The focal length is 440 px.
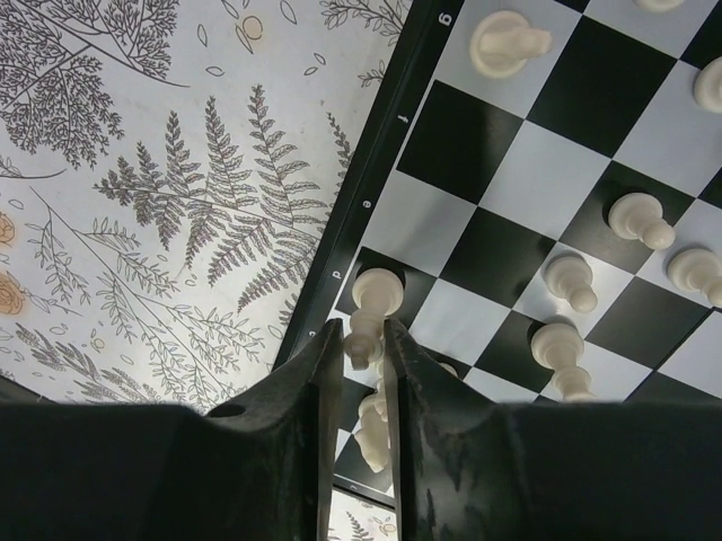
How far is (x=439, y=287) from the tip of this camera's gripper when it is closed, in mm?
41

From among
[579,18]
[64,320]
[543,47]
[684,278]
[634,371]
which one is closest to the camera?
[543,47]

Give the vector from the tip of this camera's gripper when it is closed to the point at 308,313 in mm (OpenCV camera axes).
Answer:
(-22, -3, 37)

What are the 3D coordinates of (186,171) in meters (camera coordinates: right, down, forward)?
(-0.074, -0.043, 0.183)

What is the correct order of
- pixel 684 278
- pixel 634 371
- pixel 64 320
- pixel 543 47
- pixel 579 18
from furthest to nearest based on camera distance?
pixel 64 320 → pixel 634 371 → pixel 684 278 → pixel 579 18 → pixel 543 47

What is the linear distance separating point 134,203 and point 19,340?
123mm

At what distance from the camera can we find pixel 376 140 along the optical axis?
0.491ft

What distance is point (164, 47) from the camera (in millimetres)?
162

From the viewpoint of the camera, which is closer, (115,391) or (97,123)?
(97,123)

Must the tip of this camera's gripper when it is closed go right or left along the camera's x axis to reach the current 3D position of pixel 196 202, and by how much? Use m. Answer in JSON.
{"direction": "left", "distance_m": 0.070}

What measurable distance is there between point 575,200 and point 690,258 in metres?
0.044

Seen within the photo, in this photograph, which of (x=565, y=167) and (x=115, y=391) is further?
(x=115, y=391)

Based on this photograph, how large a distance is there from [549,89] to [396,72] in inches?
1.89

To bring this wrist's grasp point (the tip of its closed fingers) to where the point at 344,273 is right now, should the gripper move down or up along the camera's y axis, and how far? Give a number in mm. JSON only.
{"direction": "up", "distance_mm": 20}

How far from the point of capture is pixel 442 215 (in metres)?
0.159

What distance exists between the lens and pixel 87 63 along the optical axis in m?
0.169

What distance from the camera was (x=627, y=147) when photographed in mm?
140

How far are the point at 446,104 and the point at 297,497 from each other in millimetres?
120

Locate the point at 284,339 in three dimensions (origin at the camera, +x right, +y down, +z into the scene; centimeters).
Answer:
(-3.6, 2.9, 19.6)

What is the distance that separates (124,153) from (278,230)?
7.1 centimetres

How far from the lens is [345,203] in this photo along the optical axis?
0.534ft

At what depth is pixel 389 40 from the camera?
0.151 m

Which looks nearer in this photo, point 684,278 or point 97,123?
point 684,278

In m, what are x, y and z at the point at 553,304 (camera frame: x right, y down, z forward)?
(0.072, 0.011, 0.168)

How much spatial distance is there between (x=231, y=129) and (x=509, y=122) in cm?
10.4

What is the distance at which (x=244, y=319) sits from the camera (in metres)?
0.213

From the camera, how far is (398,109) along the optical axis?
0.475 feet
